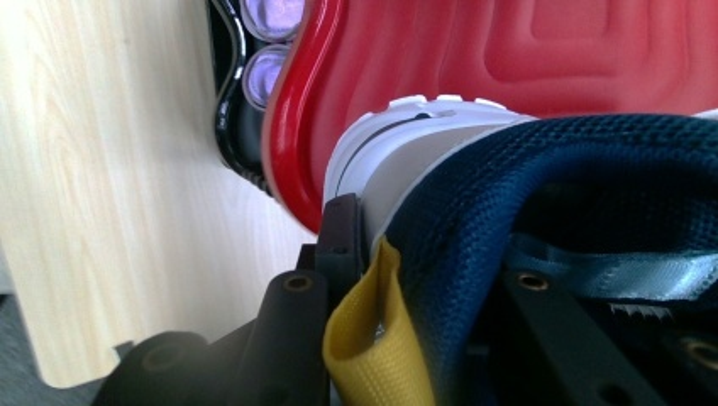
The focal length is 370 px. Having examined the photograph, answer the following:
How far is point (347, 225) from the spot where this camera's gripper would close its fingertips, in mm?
22

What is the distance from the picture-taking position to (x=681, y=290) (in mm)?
83

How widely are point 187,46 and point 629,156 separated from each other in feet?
1.526

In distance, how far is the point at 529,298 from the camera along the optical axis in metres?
0.067

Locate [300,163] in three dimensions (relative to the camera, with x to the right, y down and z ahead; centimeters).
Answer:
(-3.0, -2.1, 19.2)

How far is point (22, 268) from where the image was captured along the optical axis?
0.401 metres

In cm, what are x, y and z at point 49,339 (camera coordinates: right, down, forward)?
(-35.9, 15.9, 42.6)

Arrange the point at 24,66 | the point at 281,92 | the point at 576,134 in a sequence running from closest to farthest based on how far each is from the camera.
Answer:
1. the point at 576,134
2. the point at 281,92
3. the point at 24,66

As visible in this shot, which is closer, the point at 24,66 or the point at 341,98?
the point at 341,98

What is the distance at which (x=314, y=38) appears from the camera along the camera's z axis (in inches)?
7.19

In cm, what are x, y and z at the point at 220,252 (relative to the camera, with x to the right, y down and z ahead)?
(-18.5, 6.8, 49.4)

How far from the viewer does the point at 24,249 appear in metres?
0.398

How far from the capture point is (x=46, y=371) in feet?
1.416

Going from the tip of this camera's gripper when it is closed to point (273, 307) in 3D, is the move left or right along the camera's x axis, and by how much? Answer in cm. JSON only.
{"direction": "left", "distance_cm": 2.4}

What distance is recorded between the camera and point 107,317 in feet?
1.470

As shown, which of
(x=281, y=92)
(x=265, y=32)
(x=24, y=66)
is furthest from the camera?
(x=24, y=66)

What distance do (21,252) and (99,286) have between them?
3.26 inches

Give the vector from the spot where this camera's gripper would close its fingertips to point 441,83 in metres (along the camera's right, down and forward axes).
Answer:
(0.035, -0.070, 0.083)

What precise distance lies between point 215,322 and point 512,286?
0.518m

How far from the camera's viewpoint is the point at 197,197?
466 mm

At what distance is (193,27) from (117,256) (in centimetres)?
28.6

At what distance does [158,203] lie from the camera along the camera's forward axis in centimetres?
44.7

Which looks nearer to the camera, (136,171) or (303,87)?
(303,87)

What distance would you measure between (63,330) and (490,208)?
1.767 ft

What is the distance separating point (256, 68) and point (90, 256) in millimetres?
299

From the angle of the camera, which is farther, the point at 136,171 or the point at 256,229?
the point at 256,229

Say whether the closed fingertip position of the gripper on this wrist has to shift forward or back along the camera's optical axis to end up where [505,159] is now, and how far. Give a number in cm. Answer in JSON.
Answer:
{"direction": "back", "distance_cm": 3.5}
